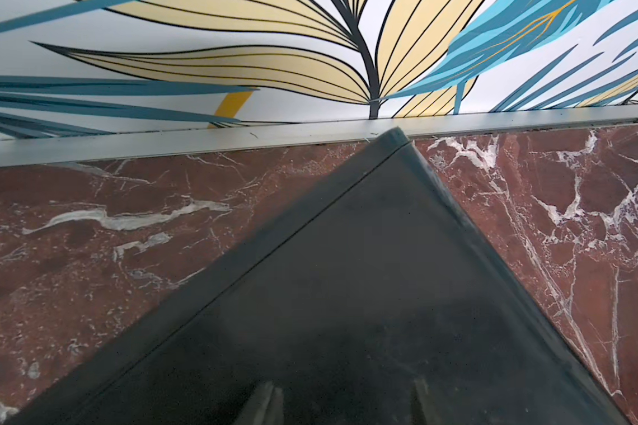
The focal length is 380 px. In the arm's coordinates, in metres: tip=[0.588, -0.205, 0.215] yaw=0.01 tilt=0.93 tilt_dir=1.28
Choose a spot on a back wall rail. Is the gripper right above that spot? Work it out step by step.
Back wall rail: pixel (216, 135)
Spot straight below the gripper: (328, 393)
Error right in the picture ≈ -0.039 m
Error up in the picture ≈ 0.175 m
Picture right, in the arm's axes = (cos(yaw), sin(yaw)) = (cos(0.01), sin(0.01)) = (1.000, 0.010)
Picture up, in the arm's axes = (-sin(yaw), cos(yaw)) = (-0.010, 1.000)
Move = error right * picture right + error up * picture up = -0.039 * (1.000, 0.010) + 0.175 * (-0.010, 1.000) = (-0.041, 0.175) m
New position = tip + move = (0.588, -0.205) + (-0.041, 0.175) = (0.547, -0.030) m
Distance to move = sqrt((-0.041)^2 + 0.175^2) = 0.180 m
Lined up (within 0.02 m)? 0.180 >= 0.02, so no
